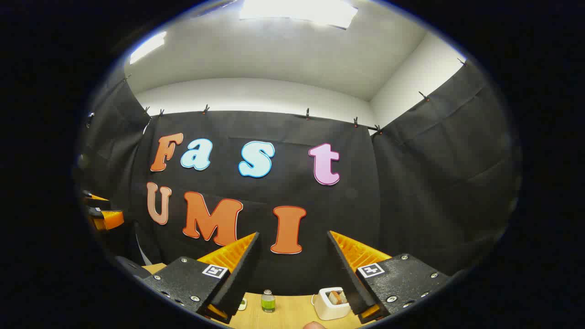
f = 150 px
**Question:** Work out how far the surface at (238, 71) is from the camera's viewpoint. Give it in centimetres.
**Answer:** Around 202.0 cm

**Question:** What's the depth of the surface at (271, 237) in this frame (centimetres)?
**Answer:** Around 66.1 cm

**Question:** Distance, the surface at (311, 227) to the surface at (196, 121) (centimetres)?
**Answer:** Around 109.6 cm

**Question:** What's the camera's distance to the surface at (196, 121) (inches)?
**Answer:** Around 33.0 in

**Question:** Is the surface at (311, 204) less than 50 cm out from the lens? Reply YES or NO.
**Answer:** NO

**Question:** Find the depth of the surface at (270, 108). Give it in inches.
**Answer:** Around 78.8 in

